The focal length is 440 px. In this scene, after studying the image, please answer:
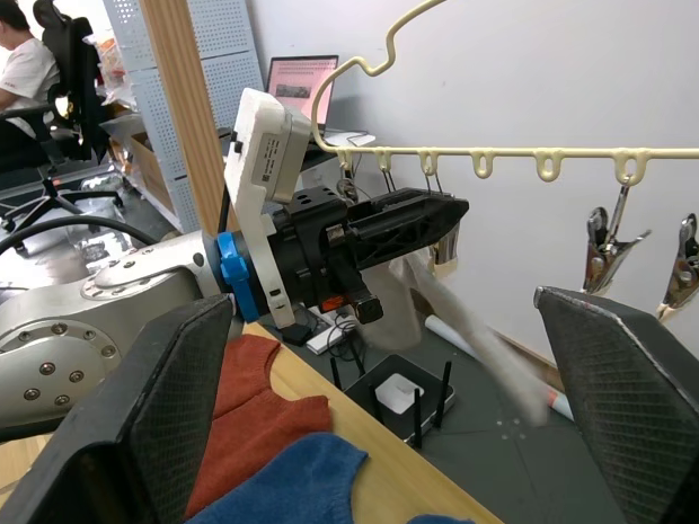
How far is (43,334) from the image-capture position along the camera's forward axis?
18.9 centimetres

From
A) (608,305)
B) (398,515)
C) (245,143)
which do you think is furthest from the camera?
(398,515)

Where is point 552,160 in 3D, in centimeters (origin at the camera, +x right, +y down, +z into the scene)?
(10.7, -5.3, 22.9)

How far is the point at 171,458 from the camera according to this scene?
69 millimetres

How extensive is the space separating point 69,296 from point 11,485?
1.005 feet

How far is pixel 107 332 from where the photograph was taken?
0.200 m

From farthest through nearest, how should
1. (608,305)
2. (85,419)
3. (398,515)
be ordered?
(398,515)
(608,305)
(85,419)

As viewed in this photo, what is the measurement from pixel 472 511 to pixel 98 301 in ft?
0.957

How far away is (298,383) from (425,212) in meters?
0.270

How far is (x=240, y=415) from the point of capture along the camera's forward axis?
420 mm

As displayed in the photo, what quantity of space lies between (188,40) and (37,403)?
0.424 meters

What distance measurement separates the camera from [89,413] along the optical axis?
0.062 meters

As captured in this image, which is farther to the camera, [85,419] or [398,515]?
[398,515]

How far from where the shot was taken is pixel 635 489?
0.232 ft

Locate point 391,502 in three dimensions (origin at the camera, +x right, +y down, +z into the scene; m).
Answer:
(0.033, 0.187, 0.342)

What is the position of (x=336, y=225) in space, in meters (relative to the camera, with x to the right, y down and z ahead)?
(-0.007, -0.019, 0.234)

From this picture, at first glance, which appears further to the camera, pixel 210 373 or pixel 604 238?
pixel 604 238

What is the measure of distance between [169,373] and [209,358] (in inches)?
0.70

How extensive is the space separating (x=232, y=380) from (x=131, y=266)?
262 mm

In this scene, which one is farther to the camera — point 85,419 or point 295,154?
point 295,154

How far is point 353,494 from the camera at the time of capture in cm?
35.0

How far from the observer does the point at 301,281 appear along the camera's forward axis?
22.8cm

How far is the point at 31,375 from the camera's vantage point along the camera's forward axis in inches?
7.33
